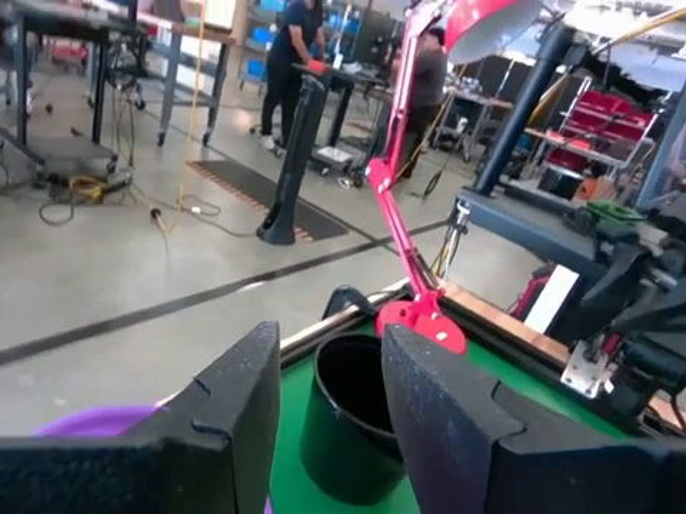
- tool tip to the black cup located at 349,444 (millimetres): 329
